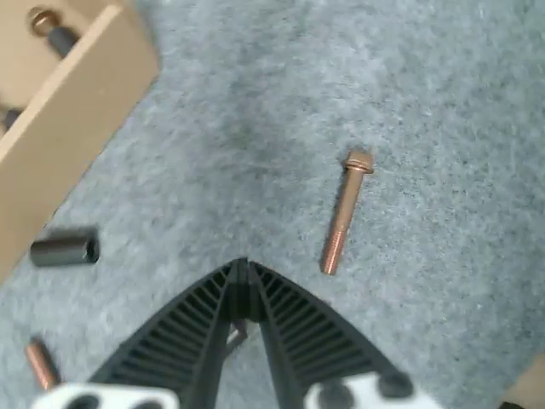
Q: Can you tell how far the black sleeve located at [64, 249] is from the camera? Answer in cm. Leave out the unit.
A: 22.8
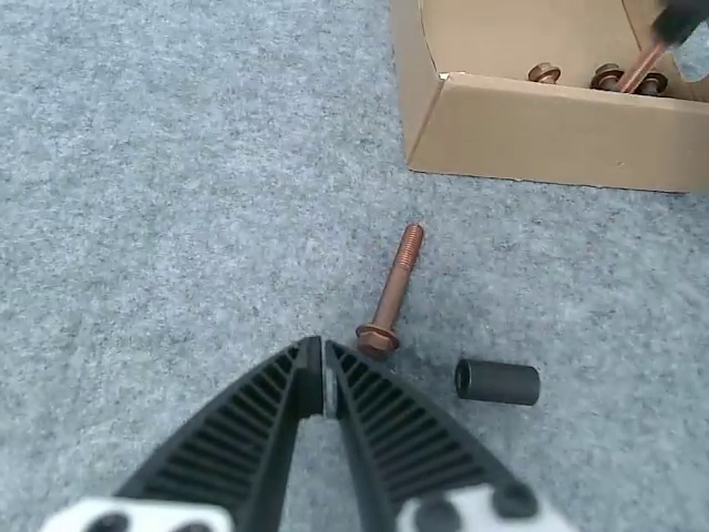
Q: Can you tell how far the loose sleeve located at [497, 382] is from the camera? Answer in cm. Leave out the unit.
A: 22.2
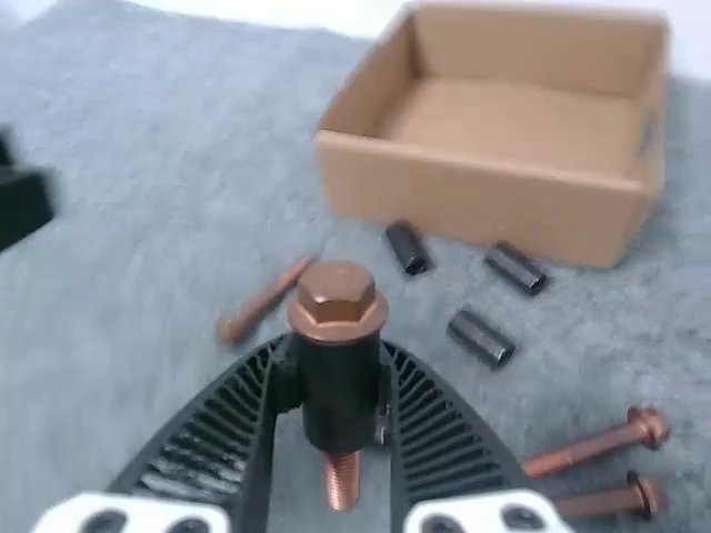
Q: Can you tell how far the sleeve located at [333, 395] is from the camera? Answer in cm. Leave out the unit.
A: 11.6
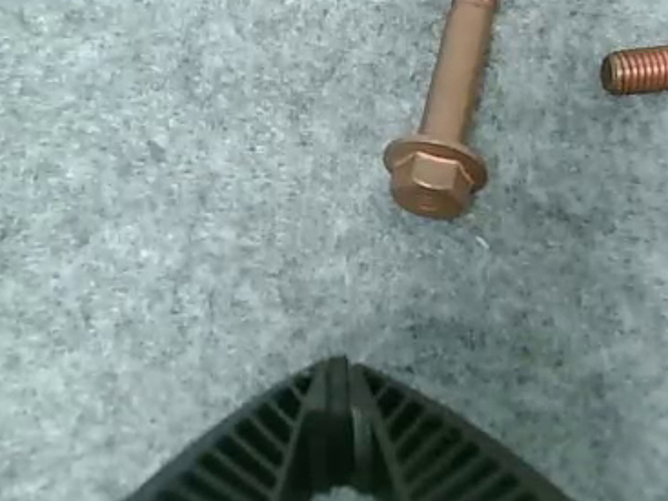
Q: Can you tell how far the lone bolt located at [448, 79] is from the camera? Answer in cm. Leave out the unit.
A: 16.7
